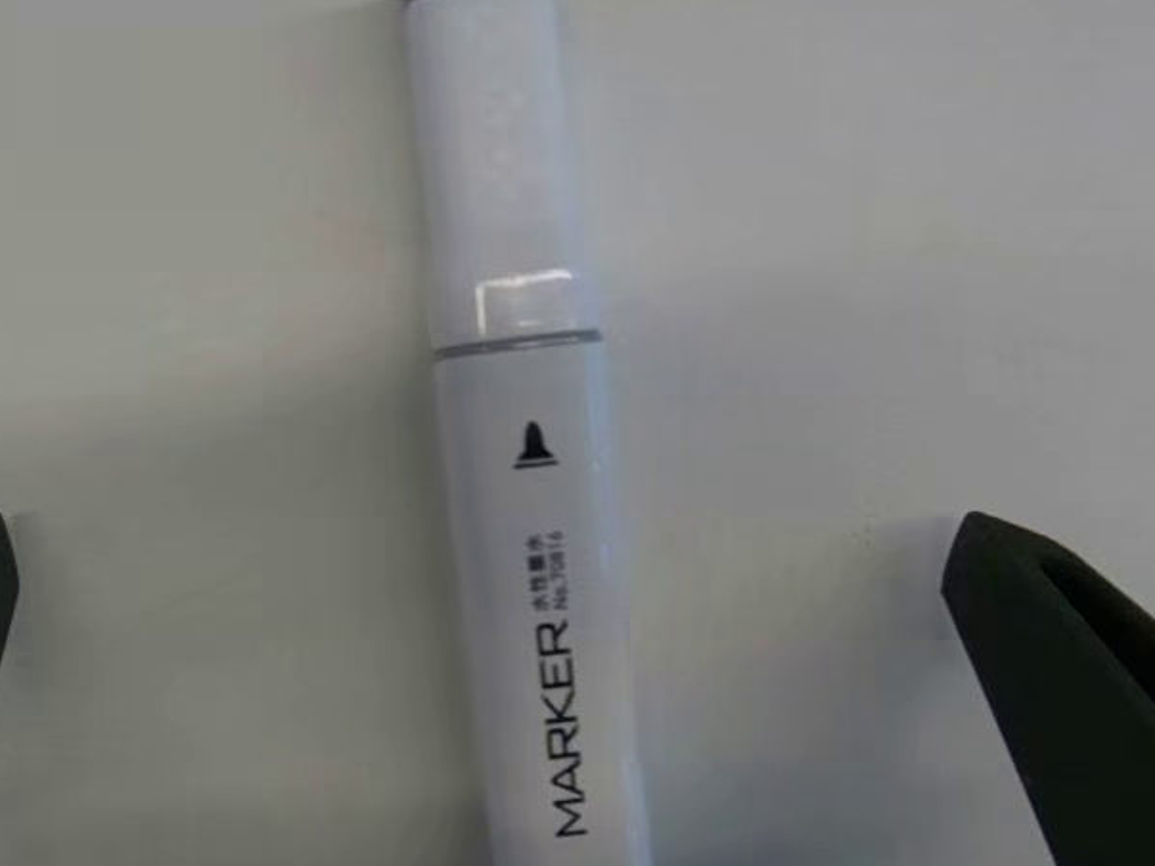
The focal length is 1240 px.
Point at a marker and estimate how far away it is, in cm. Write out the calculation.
Pixel: (529, 575)
Edges: (458, 599), (624, 585)
Size in the image = sqrt((624 - 458)**2 + (599 - 585)**2) = 167 px
True size ~ 1.6 cm
Depth = focal length * true size / size in the image = 1240 * 1.6 / 167 = 11.9 cm
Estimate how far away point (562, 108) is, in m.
0.12
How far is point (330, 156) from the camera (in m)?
0.13
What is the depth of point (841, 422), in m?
0.14
